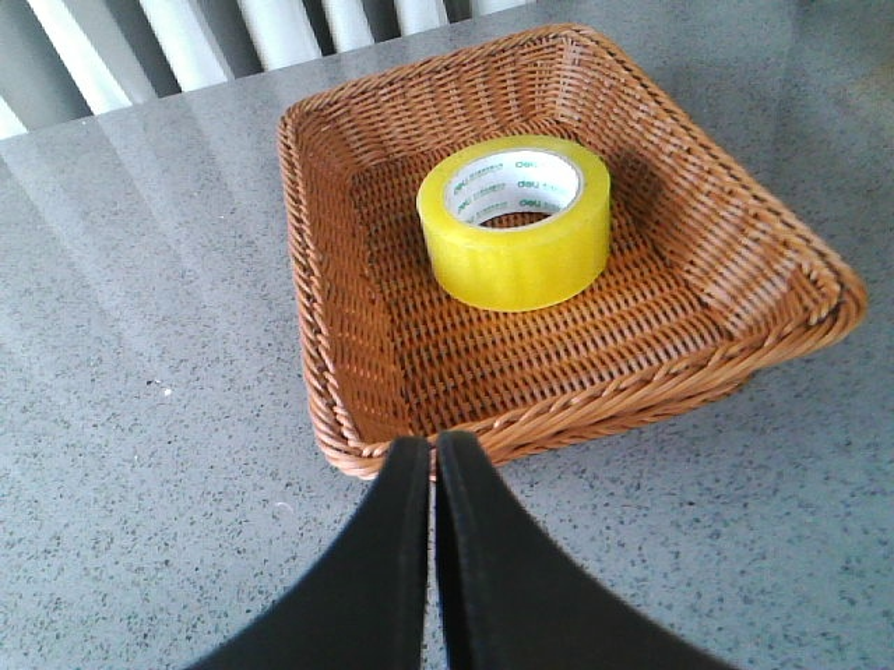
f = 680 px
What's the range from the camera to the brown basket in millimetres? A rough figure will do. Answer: about 357 mm
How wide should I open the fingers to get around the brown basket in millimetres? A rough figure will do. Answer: about 236 mm
